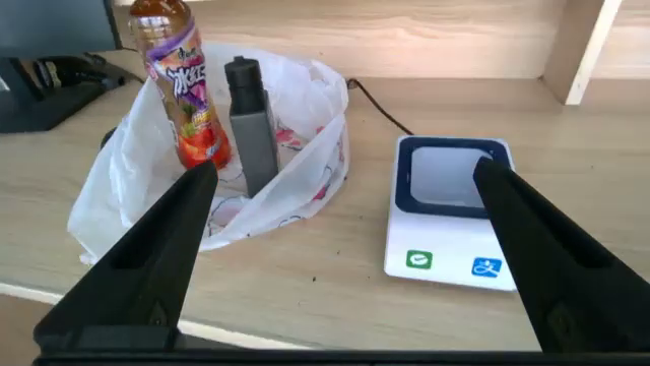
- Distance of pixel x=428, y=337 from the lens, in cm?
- The depth is 24.3 centimeters.
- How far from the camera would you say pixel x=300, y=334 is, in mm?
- Around 250 millimeters.
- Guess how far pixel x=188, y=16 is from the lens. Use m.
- About 0.341 meters from the camera.
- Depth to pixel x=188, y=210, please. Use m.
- That's 0.094 meters.
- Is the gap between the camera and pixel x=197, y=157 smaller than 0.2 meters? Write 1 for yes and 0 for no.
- 0
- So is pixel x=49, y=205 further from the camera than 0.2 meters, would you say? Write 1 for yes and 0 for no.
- 1
